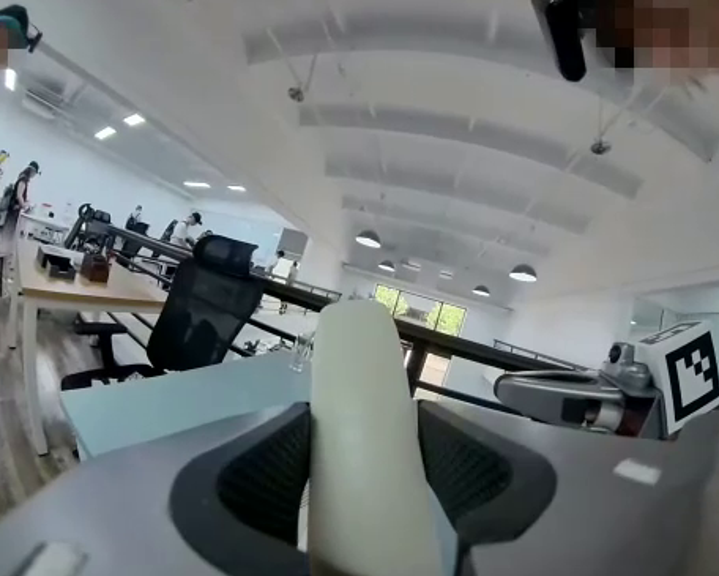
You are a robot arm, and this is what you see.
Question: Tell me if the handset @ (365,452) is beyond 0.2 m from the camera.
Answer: no

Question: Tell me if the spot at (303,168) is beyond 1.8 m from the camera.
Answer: yes

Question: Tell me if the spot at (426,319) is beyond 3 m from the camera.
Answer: yes

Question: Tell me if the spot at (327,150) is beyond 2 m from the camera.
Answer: yes

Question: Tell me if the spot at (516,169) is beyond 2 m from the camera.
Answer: yes

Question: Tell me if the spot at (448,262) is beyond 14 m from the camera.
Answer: no

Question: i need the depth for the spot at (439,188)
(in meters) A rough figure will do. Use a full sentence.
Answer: The camera sees the spot at (439,188) at a depth of 4.1 m.

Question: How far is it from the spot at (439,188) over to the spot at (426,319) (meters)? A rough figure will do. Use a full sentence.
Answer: A string stretched from the spot at (439,188) to the spot at (426,319) would measure 3.4 m.

